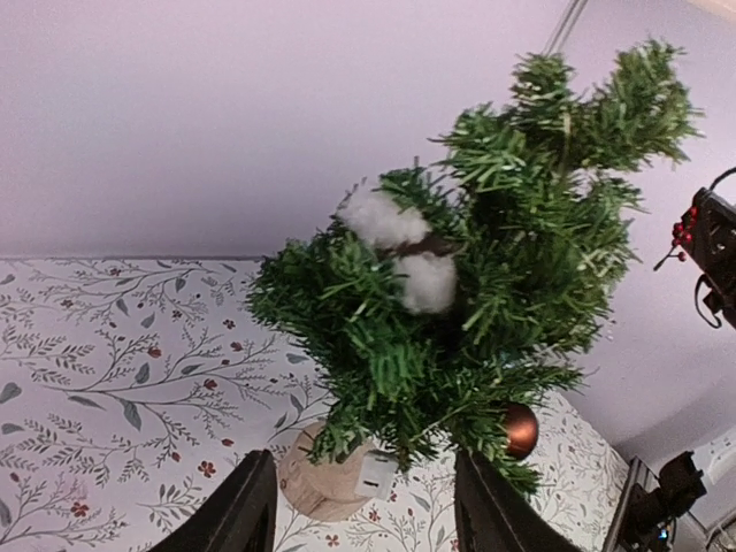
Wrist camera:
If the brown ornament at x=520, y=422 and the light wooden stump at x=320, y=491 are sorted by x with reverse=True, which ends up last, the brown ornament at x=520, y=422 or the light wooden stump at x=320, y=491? The light wooden stump.
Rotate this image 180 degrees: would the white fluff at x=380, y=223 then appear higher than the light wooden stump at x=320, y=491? No.
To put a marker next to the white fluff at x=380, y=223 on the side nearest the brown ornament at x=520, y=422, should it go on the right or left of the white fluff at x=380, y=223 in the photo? Right.
